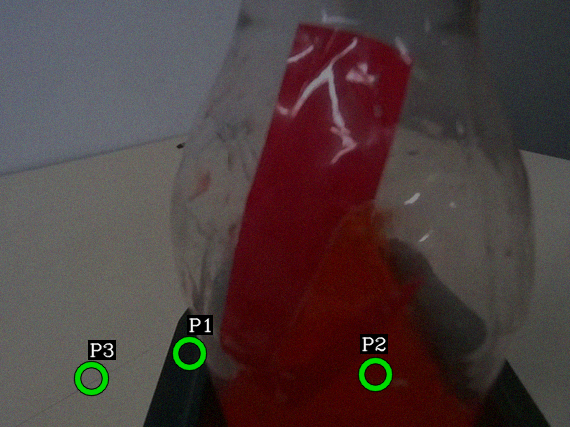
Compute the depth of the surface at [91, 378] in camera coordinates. ~211 mm
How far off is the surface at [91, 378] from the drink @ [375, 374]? ~219 mm
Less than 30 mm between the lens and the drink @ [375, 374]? No
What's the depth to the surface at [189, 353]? ~63 mm
